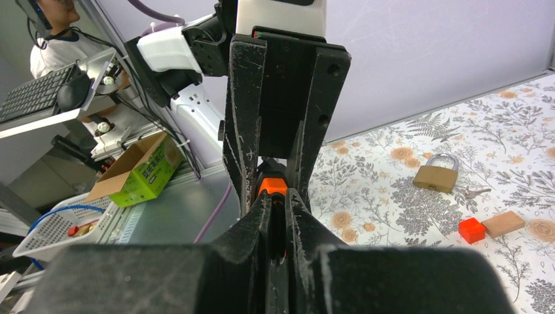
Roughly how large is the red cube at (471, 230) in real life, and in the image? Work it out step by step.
Physical span ~ 3.5 cm
Edge pixels: (467, 219), (476, 241)
Span in the image = sqrt((476 - 467)**2 + (241 - 219)**2) = 24 px
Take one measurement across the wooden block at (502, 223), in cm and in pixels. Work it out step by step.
Physical span ~ 5.4 cm
Edge pixels: (486, 230), (520, 217)
Span in the image = sqrt((520 - 486)**2 + (230 - 217)**2) = 36 px
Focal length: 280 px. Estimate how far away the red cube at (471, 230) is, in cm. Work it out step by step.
Distance = focal length * physical span / span in the image = 280 * 3.5 / 24 = 40.8 cm
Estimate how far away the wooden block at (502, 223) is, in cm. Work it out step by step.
Distance = focal length * physical span / span in the image = 280 * 5.4 / 36 = 42.0 cm
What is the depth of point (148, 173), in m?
0.80
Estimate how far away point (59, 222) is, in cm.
111.9
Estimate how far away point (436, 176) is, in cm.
52.9
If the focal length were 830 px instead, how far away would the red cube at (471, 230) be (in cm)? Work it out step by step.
Distance = focal length * physical span / span in the image = 830 * 3.5 / 24 = 121.0 cm
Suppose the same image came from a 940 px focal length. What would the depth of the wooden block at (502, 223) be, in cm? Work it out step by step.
Distance = focal length * physical span / span in the image = 940 * 5.4 / 36 = 141.0 cm
